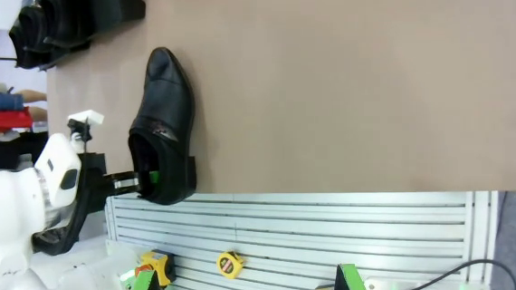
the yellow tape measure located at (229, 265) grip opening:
2.5in
